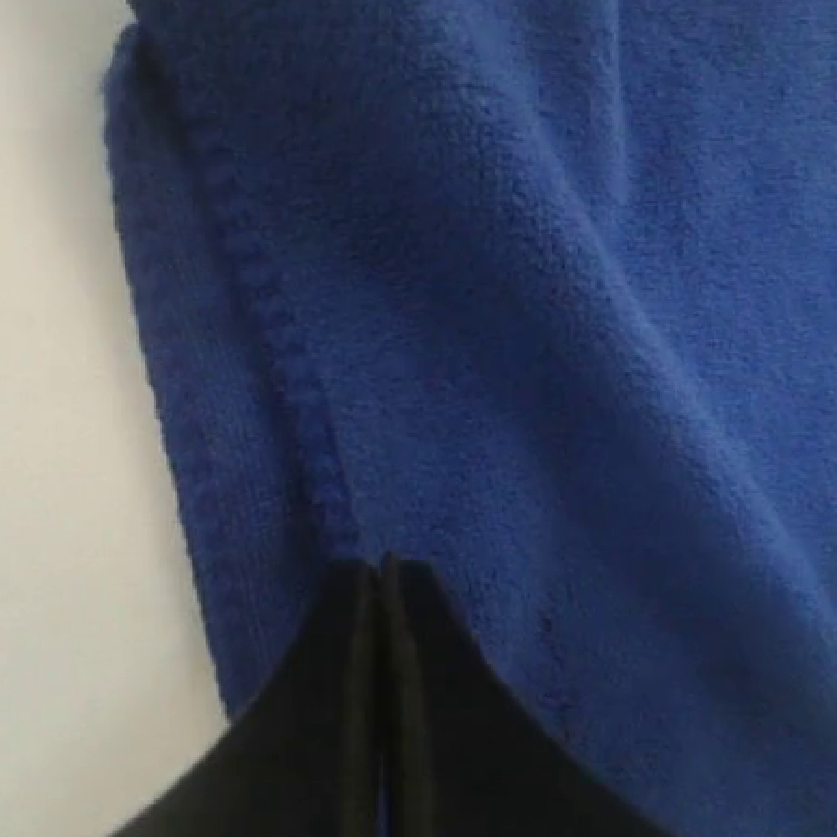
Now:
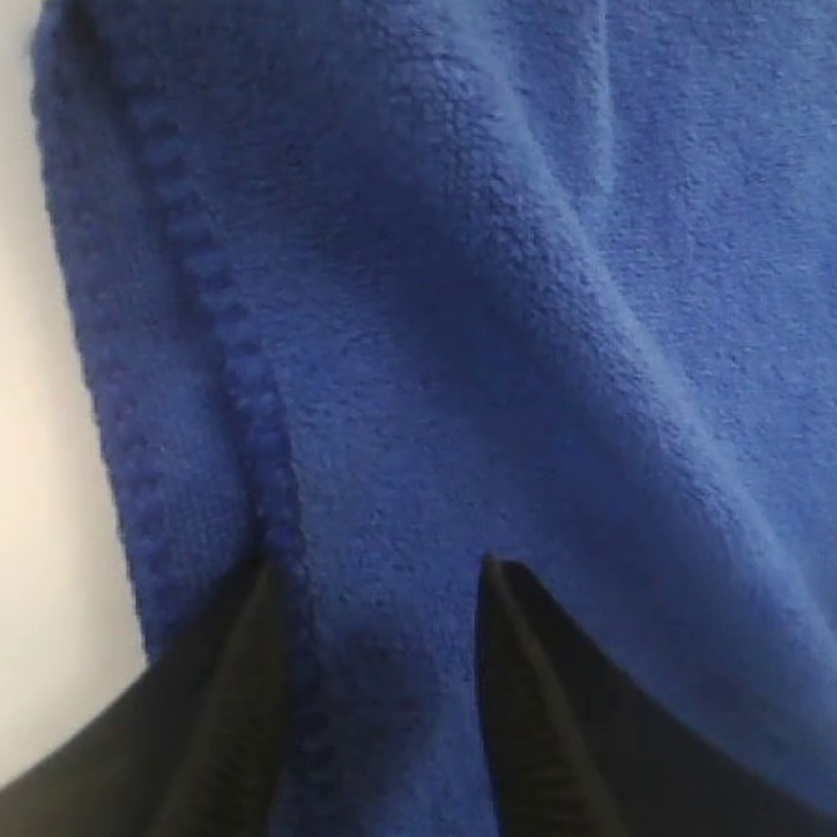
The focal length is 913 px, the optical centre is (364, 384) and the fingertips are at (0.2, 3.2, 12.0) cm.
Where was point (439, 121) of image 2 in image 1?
[465, 144]
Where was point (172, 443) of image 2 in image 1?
[226, 435]
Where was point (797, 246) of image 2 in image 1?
[805, 253]
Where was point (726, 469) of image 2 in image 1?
[736, 462]
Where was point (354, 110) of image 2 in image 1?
[388, 134]
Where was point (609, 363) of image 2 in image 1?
[624, 361]
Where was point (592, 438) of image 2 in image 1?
[610, 431]
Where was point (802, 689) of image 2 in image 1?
[812, 672]
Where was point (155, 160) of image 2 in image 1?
[211, 183]
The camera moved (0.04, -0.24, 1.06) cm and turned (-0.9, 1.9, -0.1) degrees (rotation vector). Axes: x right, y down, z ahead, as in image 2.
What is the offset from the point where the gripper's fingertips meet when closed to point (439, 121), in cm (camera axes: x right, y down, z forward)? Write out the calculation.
In image 1: (465, 144)
Lens distortion: small
Corrected for the turn = (465, 144) rotated by (0.9, -1.9, 0.1) degrees = (435, 130)
Disparity in y = 130 − 121 = 9 px, too small to triangulate
Depth ≈ 10.2 cm
Right of the camera = (x − centre x) × depth ÷ focal length = (439 − 364) × 10.2 ÷ 913 = 0.8 cm
Down from the camera = (y − centre y) × depth ÷ focal length = (121 − 384) × 10.2 ÷ 913 = -2.9 cm
Offset = (right, down, depth) − fingertips = (0.8, -2.9, 10.2) − (0.2, 3.2, 12.0) = (0.6, -6.1, -1.8) cm
Between the fingers? no
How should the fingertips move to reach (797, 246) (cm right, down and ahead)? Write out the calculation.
In image 1: (805, 253)
Lens distortion: small
Corrected for the turn = (805, 253) rotated by (0.9, -1.9, 0.1) degrees = (769, 241)
Disparity in x = 769 − 797 = -28 px
Pixels from centre = 769 − 364 = 405 px
Depth = (focal length × move right − pixels from centre × move ahead) ÷ disparity = (913 × 0.04 − 405 × 1.06) ÷ (-28) = (36.52 − 429.3) ÷ (-28) = -392.78 ÷ (-28) = 14.0 cm
Right of the camera = (x − centre x) × depth ÷ focal length = (797 − 364) × 14.0 ÷ 913 = 6.6 cm
Down from the camera = (y − centre y) × depth ÷ focal length = (246 − 384) × 14.0 ÷ 913 = -2.1 cm
Offset = (right, down, depth) − fingertips = (6.6, -2.1, 14.0) − (0.2, 3.2, 12.0) = (6.4, -5.3, 2.0) cm
Between the fingers? no
